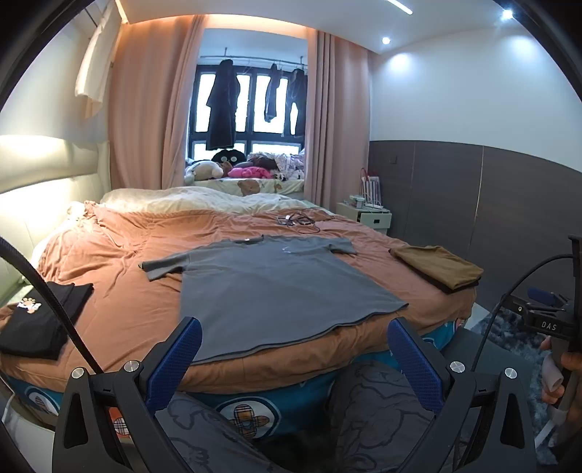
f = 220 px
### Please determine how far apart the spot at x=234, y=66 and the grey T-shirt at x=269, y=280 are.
292.7 cm

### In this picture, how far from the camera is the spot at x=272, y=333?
42.9 cm

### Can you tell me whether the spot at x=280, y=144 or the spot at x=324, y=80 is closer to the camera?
the spot at x=324, y=80

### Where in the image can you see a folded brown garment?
x=440, y=267

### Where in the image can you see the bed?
x=120, y=233

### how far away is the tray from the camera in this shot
no tray in view

